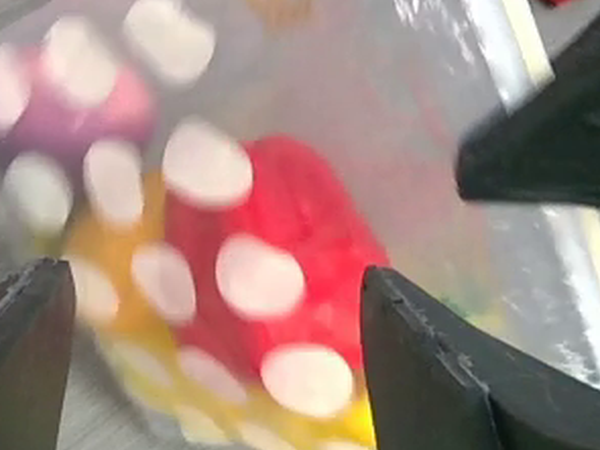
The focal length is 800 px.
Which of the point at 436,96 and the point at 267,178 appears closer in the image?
the point at 436,96

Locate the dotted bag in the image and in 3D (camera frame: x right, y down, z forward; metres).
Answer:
(249, 153), at (-0.016, -0.022, 0.248)

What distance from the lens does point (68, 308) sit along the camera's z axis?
0.143m

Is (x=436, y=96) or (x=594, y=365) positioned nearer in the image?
(x=436, y=96)

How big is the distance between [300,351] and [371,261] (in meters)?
0.043

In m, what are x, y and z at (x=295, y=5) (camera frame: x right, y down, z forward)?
(-0.001, -0.058, 0.209)

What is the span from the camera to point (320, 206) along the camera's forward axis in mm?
246

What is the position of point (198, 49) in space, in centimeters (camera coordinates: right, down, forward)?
(-3.1, -5.3, 23.7)

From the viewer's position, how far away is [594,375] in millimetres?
238

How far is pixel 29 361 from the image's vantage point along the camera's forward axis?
113 millimetres

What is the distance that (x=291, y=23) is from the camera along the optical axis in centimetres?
21.4

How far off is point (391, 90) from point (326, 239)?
0.189ft

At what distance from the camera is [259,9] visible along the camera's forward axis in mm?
217

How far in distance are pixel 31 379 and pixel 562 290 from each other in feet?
0.519

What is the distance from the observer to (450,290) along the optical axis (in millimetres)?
243

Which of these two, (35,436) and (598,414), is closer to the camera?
(598,414)

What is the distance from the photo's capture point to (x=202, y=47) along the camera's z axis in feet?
0.773
